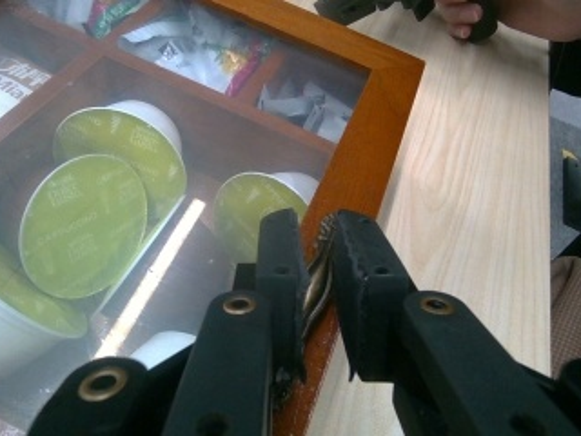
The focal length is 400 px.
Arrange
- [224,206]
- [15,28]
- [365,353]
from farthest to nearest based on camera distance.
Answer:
[15,28] → [224,206] → [365,353]

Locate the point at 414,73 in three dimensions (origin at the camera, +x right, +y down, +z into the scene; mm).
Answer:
(60, -70, 192)

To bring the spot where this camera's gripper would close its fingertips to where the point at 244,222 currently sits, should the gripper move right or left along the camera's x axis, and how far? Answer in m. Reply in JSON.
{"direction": "left", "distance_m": 0.022}

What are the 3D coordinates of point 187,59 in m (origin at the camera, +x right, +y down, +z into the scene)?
(-0.047, -0.072, 0.177)

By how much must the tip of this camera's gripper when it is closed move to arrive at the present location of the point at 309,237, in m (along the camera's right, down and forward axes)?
(-0.001, 0.004, 0.010)

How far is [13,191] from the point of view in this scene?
112mm

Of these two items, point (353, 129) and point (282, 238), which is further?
point (353, 129)

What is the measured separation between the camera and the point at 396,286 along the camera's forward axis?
7.7cm

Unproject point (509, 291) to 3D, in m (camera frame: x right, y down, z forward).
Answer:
(0.115, 0.039, 0.211)

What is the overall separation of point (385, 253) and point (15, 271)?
8.9cm

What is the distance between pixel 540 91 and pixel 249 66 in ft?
0.875

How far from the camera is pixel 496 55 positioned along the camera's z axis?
0.341m

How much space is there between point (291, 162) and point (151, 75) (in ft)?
0.235

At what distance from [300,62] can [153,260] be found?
125 mm

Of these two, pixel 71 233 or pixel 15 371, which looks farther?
pixel 71 233

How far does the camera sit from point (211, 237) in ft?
0.419

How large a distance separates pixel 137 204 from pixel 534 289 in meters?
0.207

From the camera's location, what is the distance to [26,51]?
0.161m

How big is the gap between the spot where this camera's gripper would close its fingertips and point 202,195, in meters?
0.048

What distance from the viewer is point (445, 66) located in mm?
315

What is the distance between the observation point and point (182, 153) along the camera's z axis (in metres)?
0.149

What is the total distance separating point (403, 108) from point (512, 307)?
0.119 m

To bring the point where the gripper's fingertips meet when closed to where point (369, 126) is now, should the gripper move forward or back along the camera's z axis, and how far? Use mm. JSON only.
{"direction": "forward", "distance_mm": 58}

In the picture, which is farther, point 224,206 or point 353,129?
point 353,129

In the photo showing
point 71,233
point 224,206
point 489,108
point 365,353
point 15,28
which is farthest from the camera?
point 489,108

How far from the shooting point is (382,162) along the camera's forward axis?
15.8 cm

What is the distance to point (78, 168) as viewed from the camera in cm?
12.4
